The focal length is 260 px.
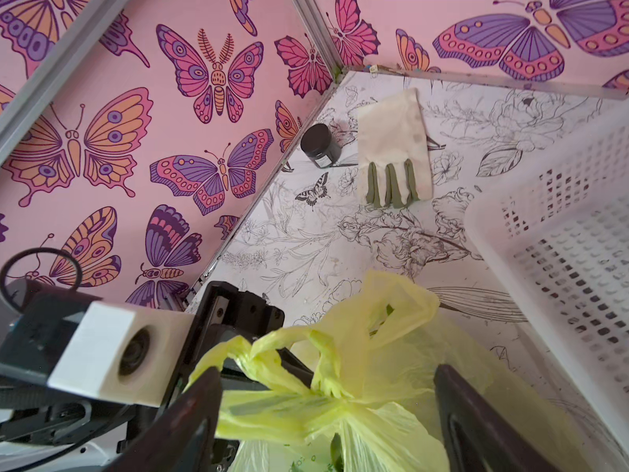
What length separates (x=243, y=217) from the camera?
712 millimetres

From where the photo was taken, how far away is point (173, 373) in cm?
16.5

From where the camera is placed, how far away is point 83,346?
4.10 inches

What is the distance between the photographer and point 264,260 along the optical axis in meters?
0.582

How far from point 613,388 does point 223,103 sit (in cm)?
74.2

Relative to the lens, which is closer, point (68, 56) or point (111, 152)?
point (68, 56)

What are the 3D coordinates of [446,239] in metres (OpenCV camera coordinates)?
(0.203, 0.005, 0.396)

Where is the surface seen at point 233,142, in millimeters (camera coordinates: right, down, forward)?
(-195, -212, 653)

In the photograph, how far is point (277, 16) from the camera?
23.49 inches

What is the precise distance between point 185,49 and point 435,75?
501mm

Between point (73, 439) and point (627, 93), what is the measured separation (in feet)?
2.424

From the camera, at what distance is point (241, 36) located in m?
0.566

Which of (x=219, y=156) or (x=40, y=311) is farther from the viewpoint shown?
(x=219, y=156)

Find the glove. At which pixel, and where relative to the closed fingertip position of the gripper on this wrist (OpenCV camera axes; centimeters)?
[393,151], offset (14.5, -19.8, 39.6)

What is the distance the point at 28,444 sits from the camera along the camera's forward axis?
0.712 ft

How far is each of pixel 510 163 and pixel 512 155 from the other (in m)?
0.014

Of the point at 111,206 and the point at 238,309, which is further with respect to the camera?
the point at 111,206

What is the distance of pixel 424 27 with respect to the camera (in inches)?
19.10

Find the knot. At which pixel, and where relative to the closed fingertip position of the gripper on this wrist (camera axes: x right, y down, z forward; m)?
(339,394), offset (0.007, 0.026, 0.040)
